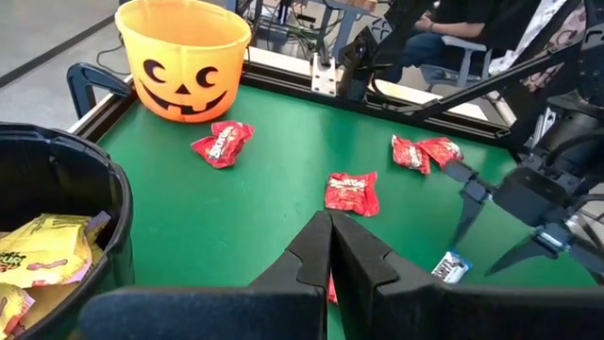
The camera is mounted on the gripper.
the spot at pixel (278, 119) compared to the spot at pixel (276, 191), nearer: spot at pixel (276, 191)
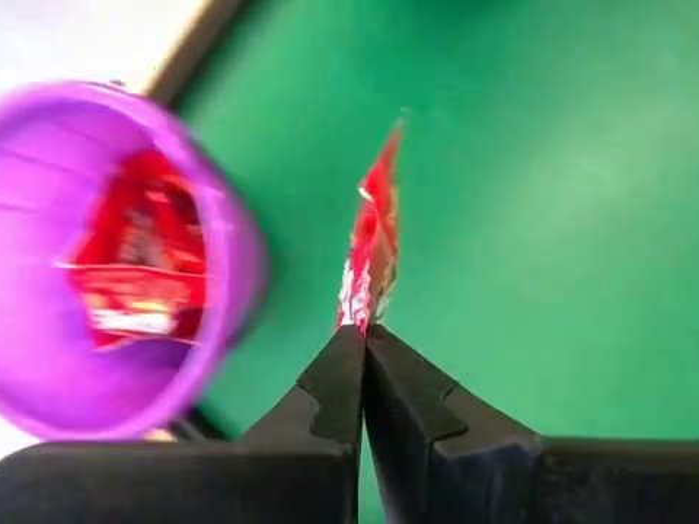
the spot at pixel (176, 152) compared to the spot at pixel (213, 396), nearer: spot at pixel (176, 152)
